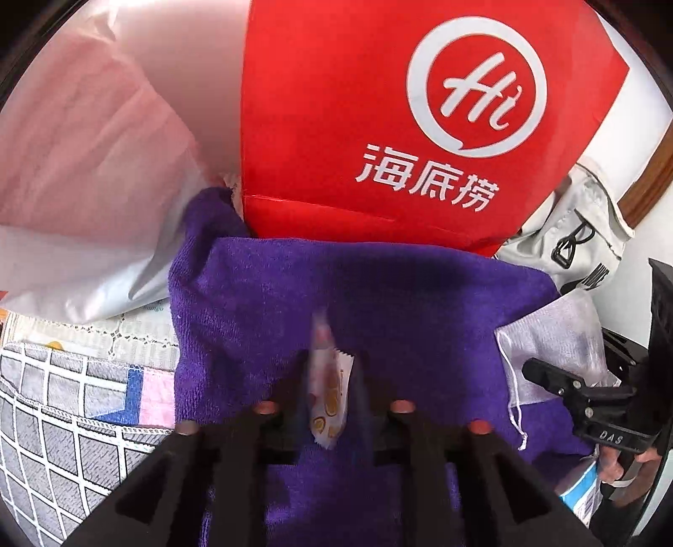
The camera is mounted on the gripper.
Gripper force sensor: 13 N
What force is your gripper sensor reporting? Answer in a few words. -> 13 N
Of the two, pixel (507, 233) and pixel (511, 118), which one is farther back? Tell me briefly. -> Between pixel (507, 233) and pixel (511, 118), the one lying at greater depth is pixel (507, 233).
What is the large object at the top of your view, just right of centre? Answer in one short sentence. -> It is a red bag with white Chinese writing on it.
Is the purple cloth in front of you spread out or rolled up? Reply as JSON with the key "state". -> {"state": "spread out"}
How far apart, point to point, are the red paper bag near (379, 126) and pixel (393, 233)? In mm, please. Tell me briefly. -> distance from the red paper bag near (379, 126) to pixel (393, 233) is roughly 81 mm
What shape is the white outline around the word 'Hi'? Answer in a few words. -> Roughly a circle
